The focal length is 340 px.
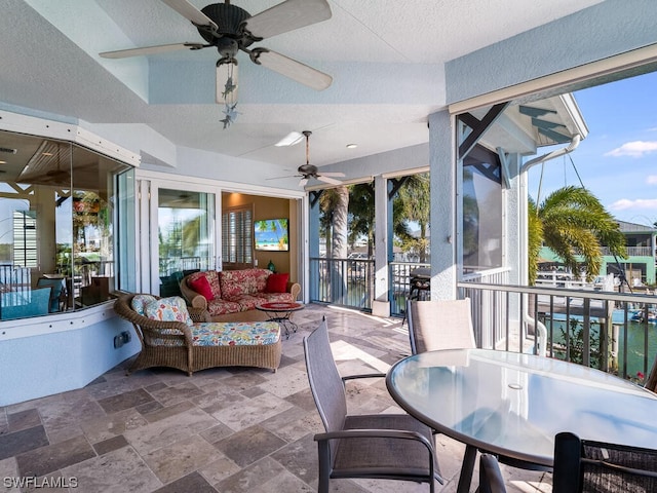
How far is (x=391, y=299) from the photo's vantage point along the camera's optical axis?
6.16 meters

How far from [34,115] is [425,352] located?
12.3 feet

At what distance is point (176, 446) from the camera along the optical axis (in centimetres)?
223

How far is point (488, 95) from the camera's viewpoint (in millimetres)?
3076

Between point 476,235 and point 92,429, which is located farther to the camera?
point 476,235

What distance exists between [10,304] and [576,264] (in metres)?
6.43

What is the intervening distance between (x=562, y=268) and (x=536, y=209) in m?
1.00

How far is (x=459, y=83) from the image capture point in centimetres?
323

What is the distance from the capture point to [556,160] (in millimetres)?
4129

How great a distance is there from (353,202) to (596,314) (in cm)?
695

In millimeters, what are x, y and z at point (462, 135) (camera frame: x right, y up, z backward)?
(1364, 1134, -3504)

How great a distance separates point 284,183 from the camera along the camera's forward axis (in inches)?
275

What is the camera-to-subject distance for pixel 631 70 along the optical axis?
2.50 meters

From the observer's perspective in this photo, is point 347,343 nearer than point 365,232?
Yes

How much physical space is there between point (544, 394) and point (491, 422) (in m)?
0.40

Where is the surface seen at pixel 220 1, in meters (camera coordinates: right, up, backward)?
(-0.79, 1.78, -2.50)

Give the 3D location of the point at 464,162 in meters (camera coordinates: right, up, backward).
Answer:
(1.46, 0.90, -3.69)

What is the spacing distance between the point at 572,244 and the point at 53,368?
651 centimetres

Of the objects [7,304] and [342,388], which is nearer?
[342,388]

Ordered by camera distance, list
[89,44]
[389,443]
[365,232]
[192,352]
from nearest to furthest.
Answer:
[389,443] < [89,44] < [192,352] < [365,232]

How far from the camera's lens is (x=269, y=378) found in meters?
3.38

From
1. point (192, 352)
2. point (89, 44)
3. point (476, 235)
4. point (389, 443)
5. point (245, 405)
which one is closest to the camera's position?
point (389, 443)

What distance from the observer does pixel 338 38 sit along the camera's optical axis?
2912 mm
